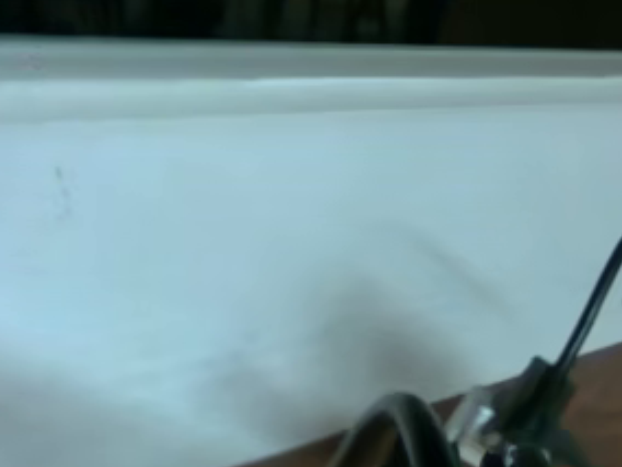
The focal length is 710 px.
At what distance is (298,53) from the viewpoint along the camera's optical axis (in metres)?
0.487

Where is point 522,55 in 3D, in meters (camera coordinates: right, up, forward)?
(0.174, 0.148, 0.568)

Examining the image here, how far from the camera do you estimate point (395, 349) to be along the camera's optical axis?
663 millimetres

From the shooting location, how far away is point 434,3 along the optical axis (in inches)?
20.48

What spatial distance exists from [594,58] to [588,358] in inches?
16.02

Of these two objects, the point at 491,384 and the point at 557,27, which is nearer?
the point at 557,27

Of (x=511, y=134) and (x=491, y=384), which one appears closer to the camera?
(x=511, y=134)

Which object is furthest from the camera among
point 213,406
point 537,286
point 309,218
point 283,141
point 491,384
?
point 491,384

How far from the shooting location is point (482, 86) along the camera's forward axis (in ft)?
1.716

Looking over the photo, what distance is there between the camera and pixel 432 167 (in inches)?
21.35

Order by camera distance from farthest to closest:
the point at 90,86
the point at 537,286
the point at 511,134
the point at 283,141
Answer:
the point at 537,286 → the point at 511,134 → the point at 283,141 → the point at 90,86

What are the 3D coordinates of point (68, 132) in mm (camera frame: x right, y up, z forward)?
(-126, 54, 418)

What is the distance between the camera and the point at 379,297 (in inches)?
23.89

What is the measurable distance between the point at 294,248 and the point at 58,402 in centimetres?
18.8

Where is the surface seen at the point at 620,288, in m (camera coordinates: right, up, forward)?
(0.361, -0.065, 0.782)

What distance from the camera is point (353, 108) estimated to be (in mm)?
483

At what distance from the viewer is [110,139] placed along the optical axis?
429 mm

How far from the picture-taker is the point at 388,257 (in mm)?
583

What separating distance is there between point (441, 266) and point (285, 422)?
0.199 metres

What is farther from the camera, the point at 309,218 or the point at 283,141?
the point at 309,218

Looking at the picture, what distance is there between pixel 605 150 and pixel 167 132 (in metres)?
0.395

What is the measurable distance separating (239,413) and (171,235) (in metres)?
0.207

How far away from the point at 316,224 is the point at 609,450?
44.4cm
